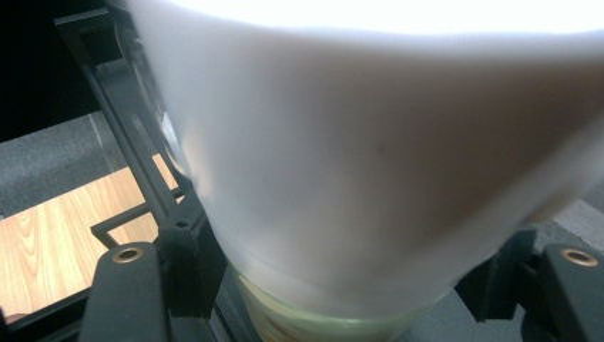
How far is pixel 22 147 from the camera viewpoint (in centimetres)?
140.4

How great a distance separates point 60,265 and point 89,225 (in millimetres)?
65

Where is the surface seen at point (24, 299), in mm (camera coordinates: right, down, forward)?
(-357, 167, 398)

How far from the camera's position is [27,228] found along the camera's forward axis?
461 mm

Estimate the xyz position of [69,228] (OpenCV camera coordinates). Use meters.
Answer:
(-0.352, 0.088, 0.465)

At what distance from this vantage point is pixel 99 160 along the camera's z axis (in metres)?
1.37

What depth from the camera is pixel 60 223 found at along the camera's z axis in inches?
18.50

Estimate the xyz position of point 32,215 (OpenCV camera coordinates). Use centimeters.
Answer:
(-41.6, 7.0, 47.4)

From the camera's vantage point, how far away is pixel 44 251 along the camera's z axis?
0.44 metres

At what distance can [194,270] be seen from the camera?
0.248 feet

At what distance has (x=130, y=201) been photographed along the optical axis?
1.685 ft

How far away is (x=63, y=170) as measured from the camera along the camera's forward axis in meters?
1.32

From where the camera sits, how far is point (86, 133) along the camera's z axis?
147.9 centimetres
